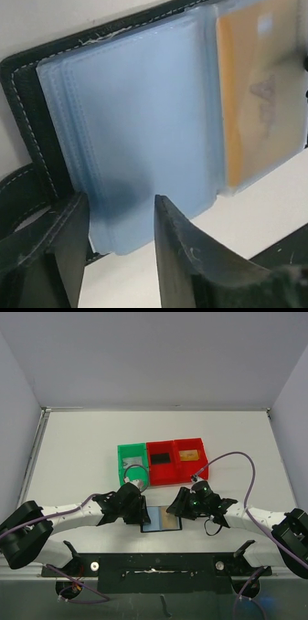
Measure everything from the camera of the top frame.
Taken left-right from the claw, the gold credit card seen at 263,92 is located 68 mm right.
Moving straight along its axis, the tool tip reaches the level of the gold credit card seen at 263,92 after 53 mm.
